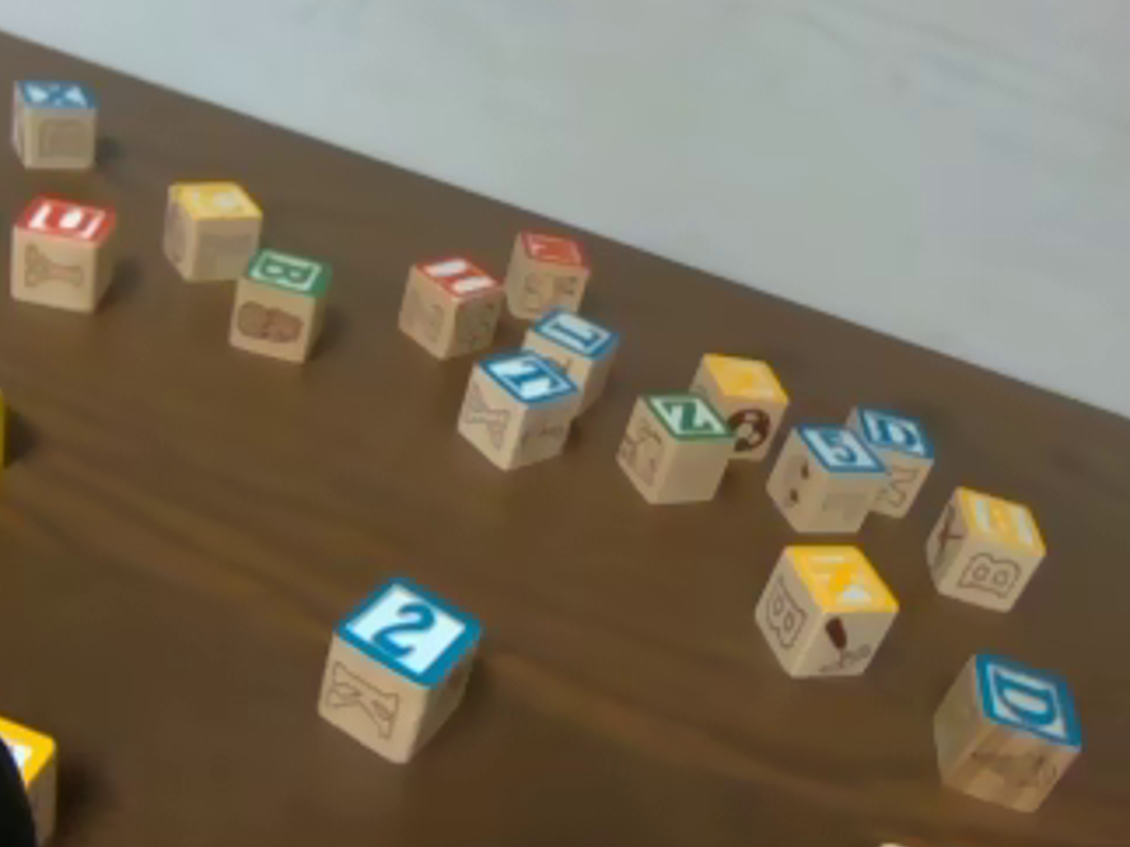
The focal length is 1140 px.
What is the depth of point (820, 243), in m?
0.60
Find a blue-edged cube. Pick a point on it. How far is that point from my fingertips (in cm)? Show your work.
Where the fingertips would meet: at (570, 814), depth ~ 9.5 cm
Blue-edged cube: at (1009, 729), depth ~ 32.9 cm
Ahead = object depth - fingertip depth = 32.9 - 9.5 = 23.4 cm
Right of the fingertips ~ 12.7 cm
Down from the fingertips ~ 6.2 cm
Total distance = sqrt(ahead**2 + right**2 + down**2) = sqrt(23.4**2 + 12.7**2 + 6.2**2) = 27.3 cm
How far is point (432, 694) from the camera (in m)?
0.29
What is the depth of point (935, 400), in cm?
56.8
